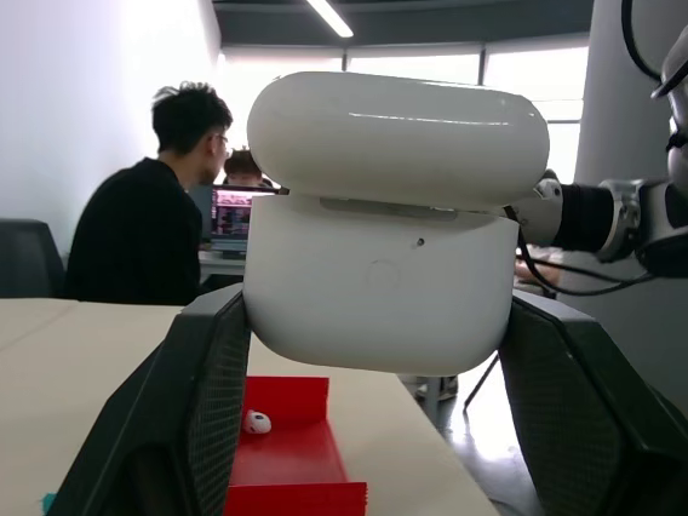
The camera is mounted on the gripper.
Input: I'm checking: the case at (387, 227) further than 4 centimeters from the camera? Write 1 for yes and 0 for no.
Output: 1
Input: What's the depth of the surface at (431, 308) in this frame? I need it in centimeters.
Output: about 8.6 centimeters
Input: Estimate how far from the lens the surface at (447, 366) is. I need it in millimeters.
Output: about 87 millimeters
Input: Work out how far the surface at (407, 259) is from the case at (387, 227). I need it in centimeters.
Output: about 0.7 centimeters
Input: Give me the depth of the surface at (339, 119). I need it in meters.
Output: about 0.075 meters
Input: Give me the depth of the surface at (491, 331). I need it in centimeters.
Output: about 8.8 centimeters
